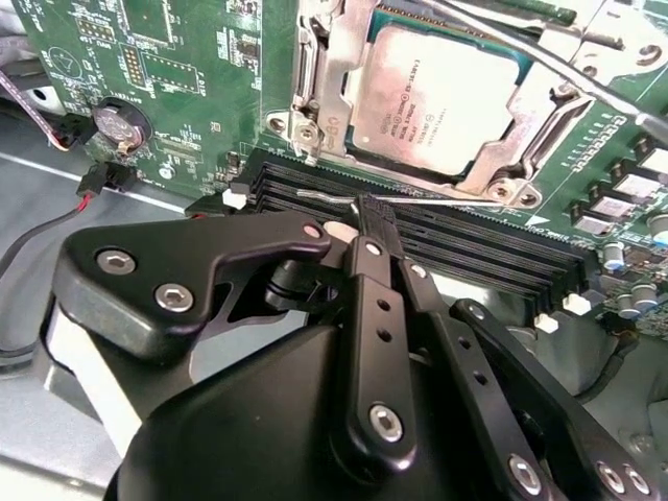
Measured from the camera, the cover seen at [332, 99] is 12.7 centimeters away.
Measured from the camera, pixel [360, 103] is 12.5 centimeters away.
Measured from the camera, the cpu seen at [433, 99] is 11.7 centimeters away.
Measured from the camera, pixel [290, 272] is 11.0 centimeters away.
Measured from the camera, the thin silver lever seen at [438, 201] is 15.6 centimeters away.
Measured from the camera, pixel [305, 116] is 13.6 centimeters away.
